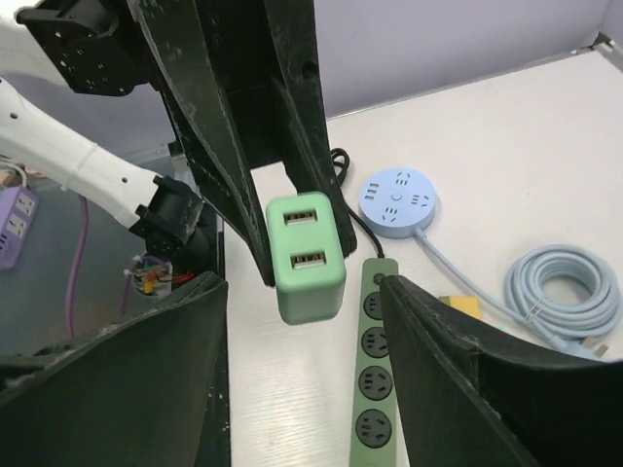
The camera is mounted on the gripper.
Which is closest to the camera between the dark green power strip near (375, 389) and the spot at (465, 433)?
the spot at (465, 433)

Of the spot at (281, 335) and the spot at (493, 29), which is a longer way from the camera?
the spot at (493, 29)

distance from the spot at (154, 448) to the dark green power strip near (375, 389), in metres?
0.367 metres

Give the range difference of the spot at (397, 126) relative to the spot at (154, 448). Report lengths in metres.
0.583 metres

Which lies at the greater depth: the spot at (528, 95) or the spot at (176, 412)?
the spot at (528, 95)

